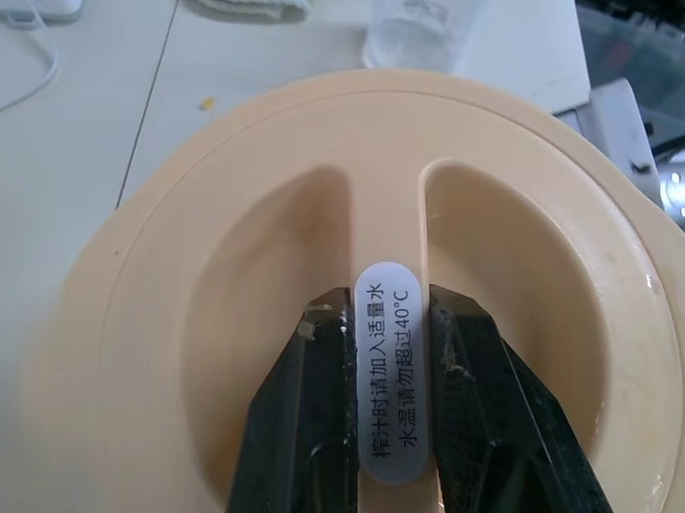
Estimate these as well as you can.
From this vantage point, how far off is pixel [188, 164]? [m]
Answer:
0.108 metres
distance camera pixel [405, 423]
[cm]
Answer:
8.1 centimetres
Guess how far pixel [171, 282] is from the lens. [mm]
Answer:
98 millimetres
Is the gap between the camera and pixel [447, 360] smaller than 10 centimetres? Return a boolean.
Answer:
true
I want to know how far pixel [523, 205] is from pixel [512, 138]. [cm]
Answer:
1.8 centimetres
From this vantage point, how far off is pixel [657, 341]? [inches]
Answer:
3.7 inches
